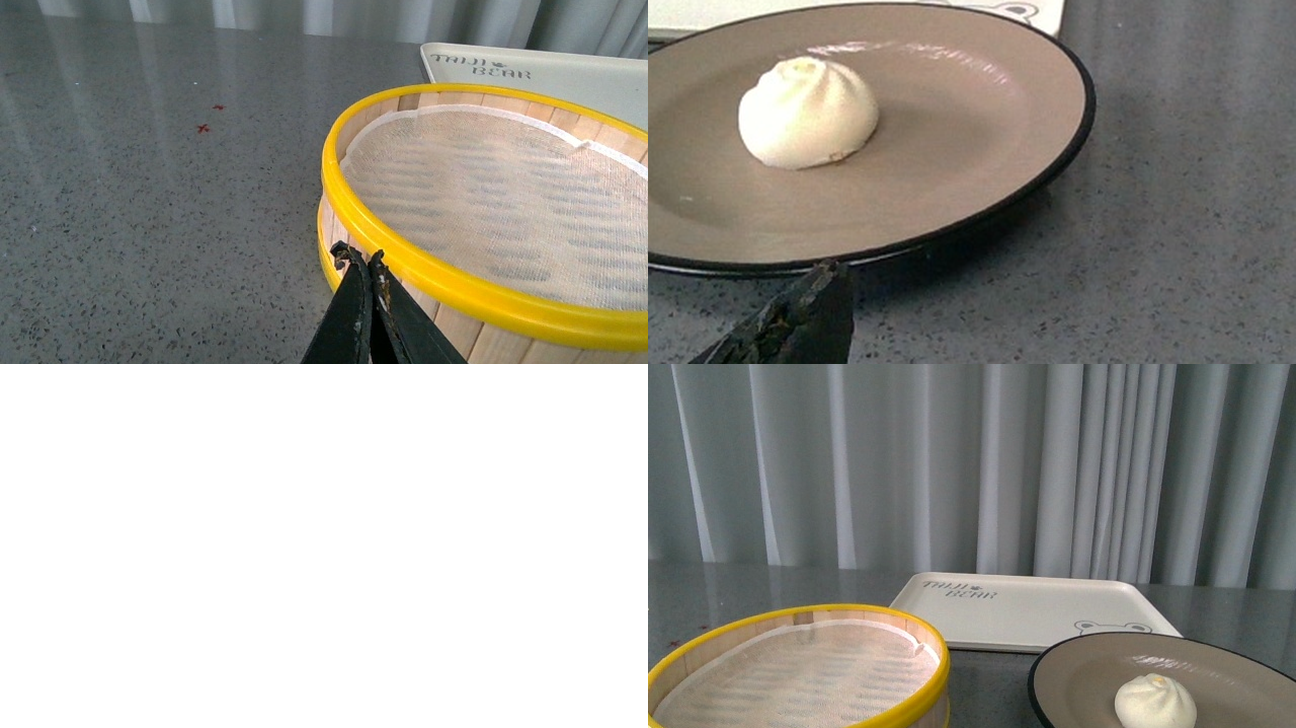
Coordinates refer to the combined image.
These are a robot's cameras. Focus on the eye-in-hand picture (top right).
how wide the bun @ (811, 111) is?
I'd put it at 5.7 centimeters.
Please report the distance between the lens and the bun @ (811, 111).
Somewhere near 27.4 centimeters.
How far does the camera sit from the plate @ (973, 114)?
It's 32.1 centimeters away.
